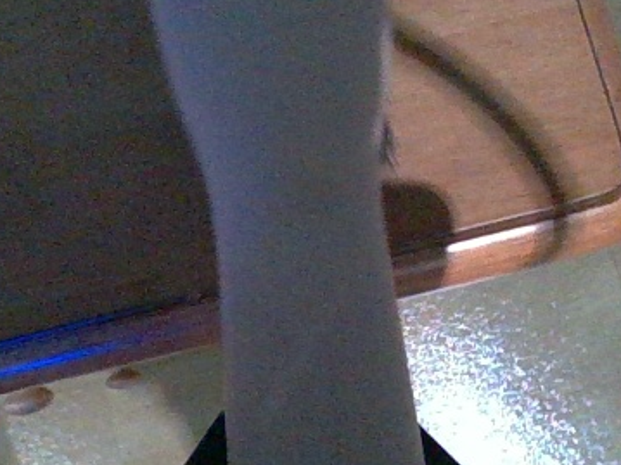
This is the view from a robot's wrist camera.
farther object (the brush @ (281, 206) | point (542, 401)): Point (542, 401)
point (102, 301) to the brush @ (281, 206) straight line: 8cm
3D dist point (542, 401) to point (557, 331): 7cm
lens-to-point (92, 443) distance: 65cm
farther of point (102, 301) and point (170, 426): Point (170, 426)
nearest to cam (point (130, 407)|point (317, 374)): Point (317, 374)
